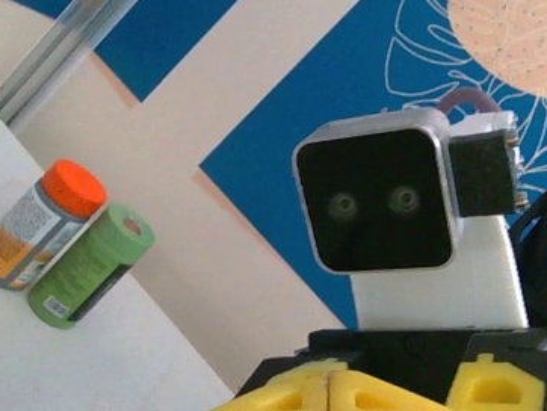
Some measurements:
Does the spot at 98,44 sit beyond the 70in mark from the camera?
No.
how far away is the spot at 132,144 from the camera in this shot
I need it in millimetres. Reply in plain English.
Measured from the camera, the spot at 132,144 is 753mm away.
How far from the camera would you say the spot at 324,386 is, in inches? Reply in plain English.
The distance from the camera to the spot at 324,386 is 3.3in.
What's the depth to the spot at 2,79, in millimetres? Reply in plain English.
From where the picture was taken, the spot at 2,79 is about 760mm away.
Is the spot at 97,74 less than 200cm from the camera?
Yes.
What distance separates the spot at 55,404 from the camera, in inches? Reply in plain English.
From where the picture was taken, the spot at 55,404 is about 18.0in away.
